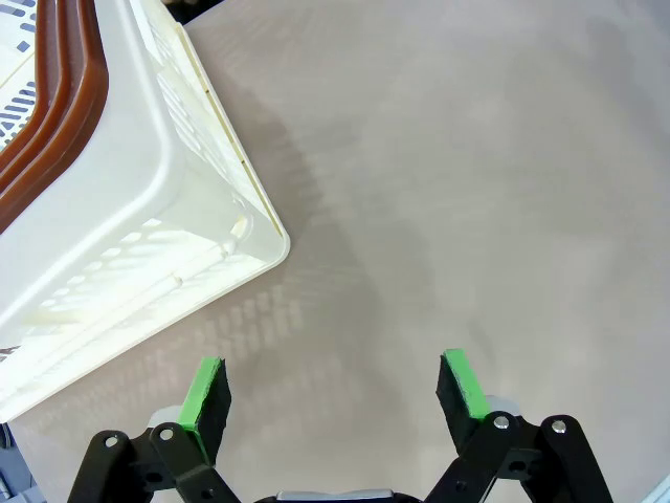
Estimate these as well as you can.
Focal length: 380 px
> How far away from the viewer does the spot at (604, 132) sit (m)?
Estimated at 0.243 meters.
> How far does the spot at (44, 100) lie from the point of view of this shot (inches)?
Maybe 2.4 inches.
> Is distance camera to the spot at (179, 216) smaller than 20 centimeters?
yes
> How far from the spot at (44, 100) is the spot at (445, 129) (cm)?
Around 25.1 centimeters.
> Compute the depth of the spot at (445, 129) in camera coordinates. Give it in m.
That's 0.258 meters.
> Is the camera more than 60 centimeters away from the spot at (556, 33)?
no
